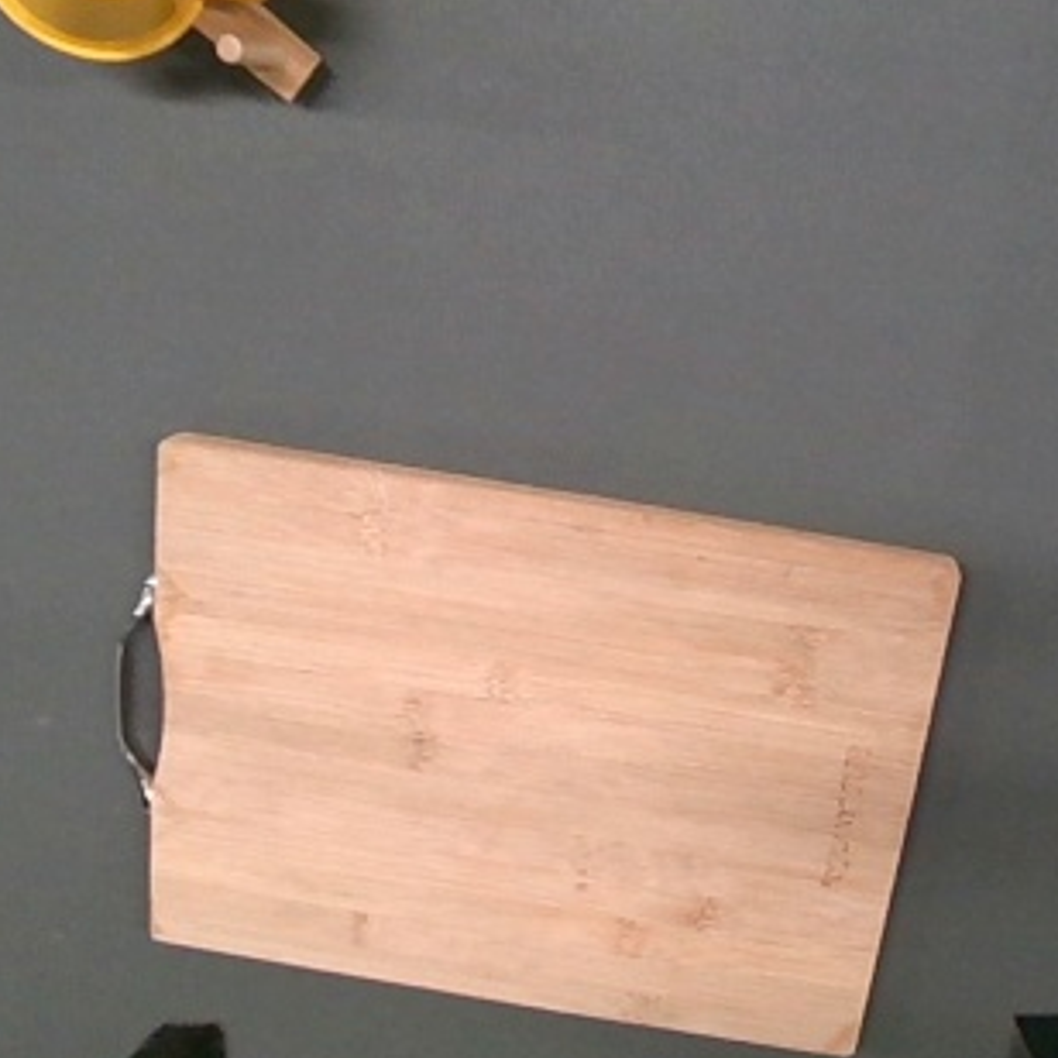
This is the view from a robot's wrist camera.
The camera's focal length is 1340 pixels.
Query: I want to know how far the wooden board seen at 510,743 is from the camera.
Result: Around 57.2 cm
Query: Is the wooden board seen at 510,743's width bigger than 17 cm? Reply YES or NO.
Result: YES
